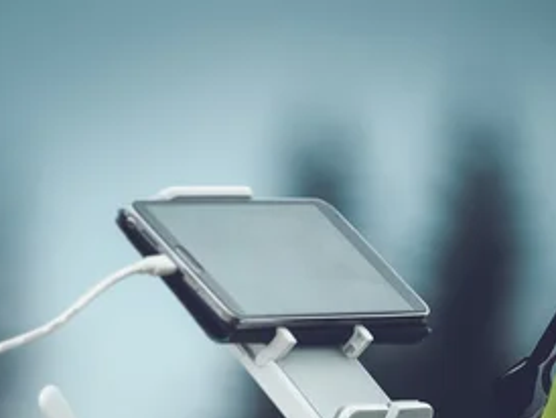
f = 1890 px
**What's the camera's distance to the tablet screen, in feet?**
about 3.2 ft

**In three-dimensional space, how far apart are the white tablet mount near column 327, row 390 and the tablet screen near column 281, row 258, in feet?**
about 0.3 ft

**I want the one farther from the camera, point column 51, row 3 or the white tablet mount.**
point column 51, row 3

